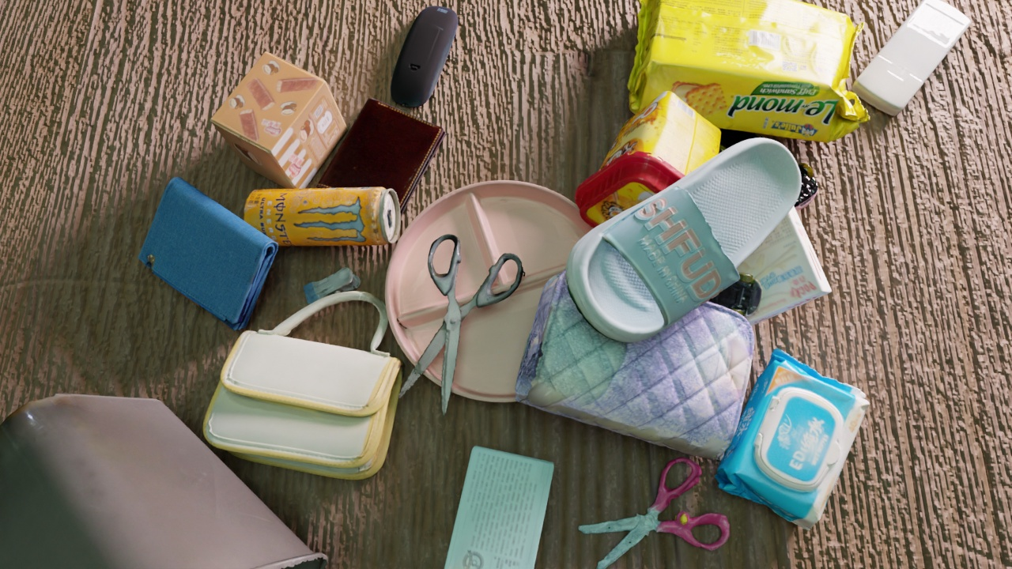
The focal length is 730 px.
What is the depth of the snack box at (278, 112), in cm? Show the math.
Endpoints: (233, 90), (328, 155)
Physical size: about 12.0 cm
Size in the image = sqrt((328 - 233)^2 + (155 - 90)^2) = 115 px
Depth = focal length * physical size / size in the image = 730 * 12.0 / 115 = 76.2 cm
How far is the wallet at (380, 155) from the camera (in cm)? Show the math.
Endpoints: (373, 98), (326, 187)
Physical size: about 10.8 cm
Size in the image = sqrt((373 - 326)^2 + (187 - 98)^2) = 101 px
Depth = focal length * physical size / size in the image = 730 * 10.8 / 101 = 78.1 cm
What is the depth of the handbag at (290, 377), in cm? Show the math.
Endpoints: (214, 391), (399, 389)
Physical size: about 17.5 cm
Size in the image = sqrt((399 - 214)^2 + (391 - 389)^2) = 185 px
Depth = focal length * physical size / size in the image = 730 * 17.5 / 185 = 69.1 cm
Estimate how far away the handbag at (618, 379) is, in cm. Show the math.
Endpoints: (530, 330), (746, 392)
Physical size: about 20.1 cm
Size in the image = sqrt((746 - 530)^2 + (392 - 330)^2) = 225 px
Depth = focal length * physical size / size in the image = 730 * 20.1 / 225 = 65.2 cm
